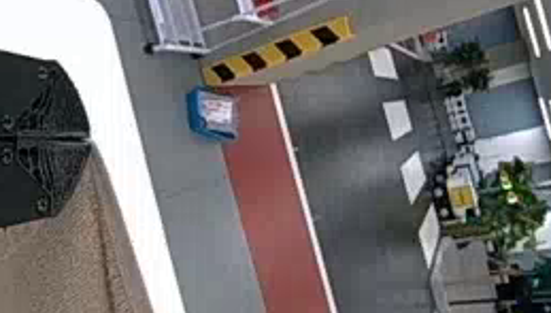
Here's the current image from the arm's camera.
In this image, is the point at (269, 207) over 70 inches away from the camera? yes
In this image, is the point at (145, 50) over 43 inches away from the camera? yes
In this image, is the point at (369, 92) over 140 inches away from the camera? yes
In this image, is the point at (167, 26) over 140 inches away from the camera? no
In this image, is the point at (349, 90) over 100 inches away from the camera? yes
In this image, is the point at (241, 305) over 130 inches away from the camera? no
